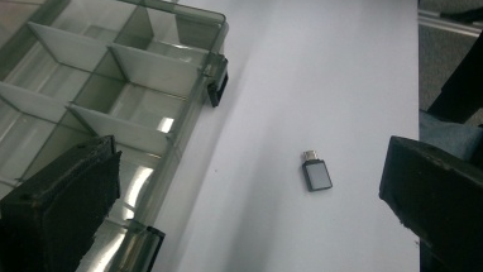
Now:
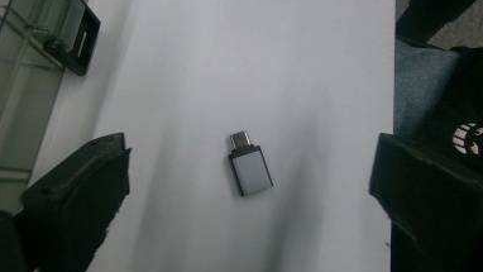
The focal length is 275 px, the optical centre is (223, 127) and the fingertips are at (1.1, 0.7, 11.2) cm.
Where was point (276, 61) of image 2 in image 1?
[334, 111]
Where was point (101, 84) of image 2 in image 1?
[223, 114]
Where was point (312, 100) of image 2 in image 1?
[359, 137]
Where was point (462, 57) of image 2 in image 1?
out of view
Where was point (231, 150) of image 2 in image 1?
[305, 161]
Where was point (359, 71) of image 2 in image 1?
[393, 122]
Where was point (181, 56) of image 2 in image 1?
[274, 103]
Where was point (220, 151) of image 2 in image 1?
[297, 161]
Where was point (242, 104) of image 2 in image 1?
[312, 134]
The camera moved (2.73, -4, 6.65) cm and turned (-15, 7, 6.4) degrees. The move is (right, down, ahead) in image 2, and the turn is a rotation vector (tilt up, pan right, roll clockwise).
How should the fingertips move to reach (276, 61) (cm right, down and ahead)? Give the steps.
Same point in image 1: (334, 111)
Lens distortion: small
Corrected for the turn = (334, 111) rotated by (15, -7, -6.4) degrees = (295, 27)
Shift in y = 27 - 61 = -34 px
Pixels from centre = 27 - 127 = -100 px
Depth = (focal length * move down - pixels from centre * move ahead) / shift = (275 * (-4) - (-100) * 6.65) / (-34) = (-1100 - (-665)) / (-34) = -435 / (-34) = 12.8 cm
Right of the camera = (x - centre x) * depth / focal length = (276 - 223) * 12.8 / 275 = 2.5 cm
Down from the camera = (y - centre y) * depth / focal length = (61 - 127) * 12.8 / 275 = -3.1 cm
From the fingertips = (right, down, depth) - fingertips = (2.5, -3.1, 12.8) - (1.1, 0.7, 11.2) = (1.4, -3.8, 1.6) cm
Between the fingers? no
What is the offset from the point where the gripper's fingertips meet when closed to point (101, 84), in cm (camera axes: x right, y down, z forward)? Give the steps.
Same point in image 1: (223, 114)
Lens distortion: small
Corrected for the turn = (223, 114) rotated by (15, -7, -6.4) degrees = (183, 41)
Shift in x = 183 - 101 = 82 px
Pixels from centre = 183 - 223 = -40 px
Depth = (focal length * move right - pixels from centre * move ahead) / shift = (275 * 2.73 - (-40) * 6.65) / 82 = (750.75 - (-266)) / 82 = 1016.75 / 82 = 12.4 cm
Right of the camera = (x - centre x) * depth / focal length = (101 - 223) * 12.4 / 275 = -5.5 cm
Down from the camera = (y - centre y) * depth / focal length = (84 - 127) * 12.4 / 275 = -1.9 cm
From the fingertips = (right, down, depth) - fingertips = (-5.5, -1.9, 12.4) - (1.1, 0.7, 11.2) = (-6.6, -2.6, 1.2) cm
Between the fingers? no
